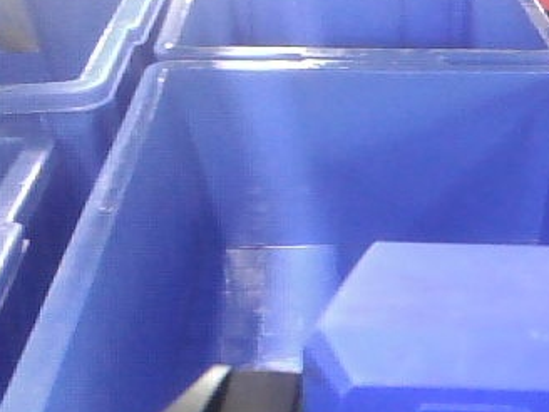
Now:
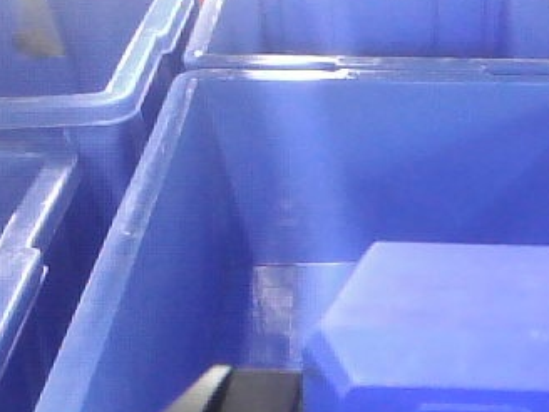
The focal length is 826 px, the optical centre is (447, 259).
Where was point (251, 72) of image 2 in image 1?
[221, 63]
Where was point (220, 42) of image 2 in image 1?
[190, 35]
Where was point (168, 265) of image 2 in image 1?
[141, 241]
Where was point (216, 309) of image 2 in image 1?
[189, 287]
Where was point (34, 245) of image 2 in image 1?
[15, 220]
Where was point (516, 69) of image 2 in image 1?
[474, 59]
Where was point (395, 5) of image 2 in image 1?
[364, 1]
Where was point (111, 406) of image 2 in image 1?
[89, 364]
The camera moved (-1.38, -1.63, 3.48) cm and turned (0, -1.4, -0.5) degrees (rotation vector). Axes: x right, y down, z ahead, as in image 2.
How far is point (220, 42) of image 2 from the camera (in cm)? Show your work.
In image 1: (190, 35)
Lens distortion: small
With the camera's turn undone = (190, 35) rotated by (0, 1.4, 0.5) degrees = (214, 34)
Shift in y = 34 − 42 = -8 px, too small to triangulate
Depth by eye ≈ 68.6 cm
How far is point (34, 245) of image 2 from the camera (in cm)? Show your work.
In image 1: (15, 220)
Lens distortion: small
With the camera's turn undone = (15, 220) rotated by (0, 1.4, 0.5) degrees = (41, 217)
Shift in y = 217 − 245 = -28 px
Pixels from centre = 217 − 259 = -42 px
Depth = (focal length × move down − pixels from centre × move ahead) / shift = (826 × (-1.63) − (-42) × 3.48) / (-28) = (-1346.38 − (-146.16)) / (-28) = -1200.22 / (-28) = 42.9 cm
